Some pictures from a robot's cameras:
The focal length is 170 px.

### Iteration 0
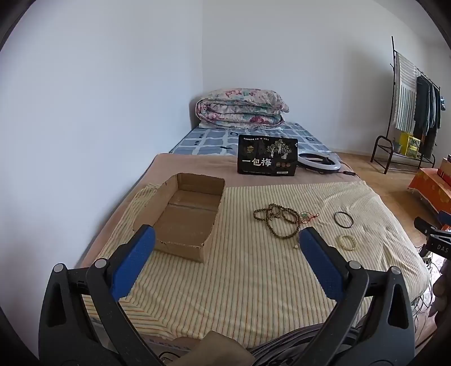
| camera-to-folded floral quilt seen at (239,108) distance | 1.302 meters |
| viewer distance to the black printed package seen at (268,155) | 0.648 meters |
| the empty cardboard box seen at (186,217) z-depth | 0.450 meters |

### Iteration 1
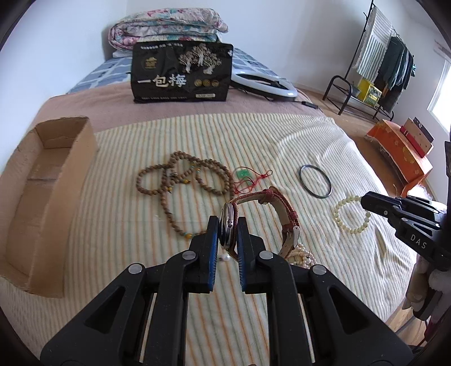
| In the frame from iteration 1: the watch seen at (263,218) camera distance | 0.216 meters |

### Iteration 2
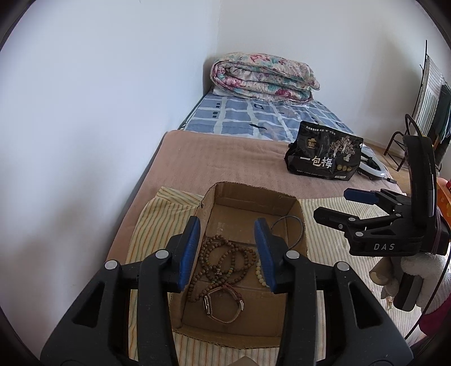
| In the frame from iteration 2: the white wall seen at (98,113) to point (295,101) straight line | 1.174 meters |

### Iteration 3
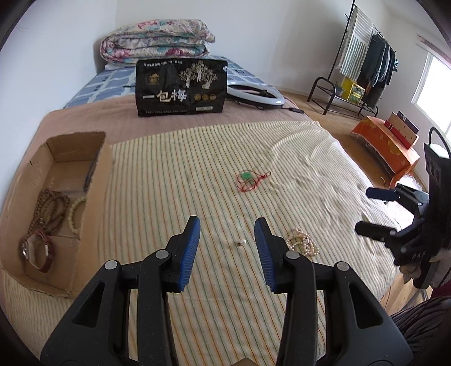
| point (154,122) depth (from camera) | 0.384 meters |
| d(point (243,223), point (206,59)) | 0.388 meters |
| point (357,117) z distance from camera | 2.123 meters |

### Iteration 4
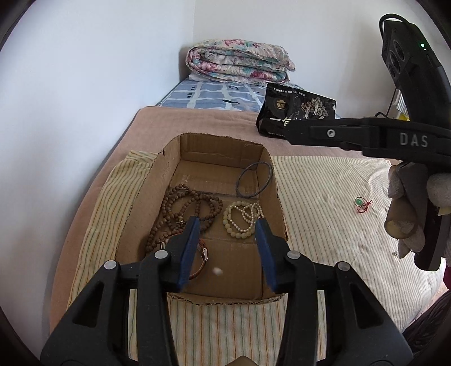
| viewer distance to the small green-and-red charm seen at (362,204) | 0.300 meters |
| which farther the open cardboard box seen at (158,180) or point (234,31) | point (234,31) |
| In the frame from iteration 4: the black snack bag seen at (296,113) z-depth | 0.436 meters |
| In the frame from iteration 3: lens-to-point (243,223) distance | 0.246 meters |
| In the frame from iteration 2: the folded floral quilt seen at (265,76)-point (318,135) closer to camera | point (318,135) |
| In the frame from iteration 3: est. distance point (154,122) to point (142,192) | 0.215 meters |
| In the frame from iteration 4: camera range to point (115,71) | 0.317 meters |
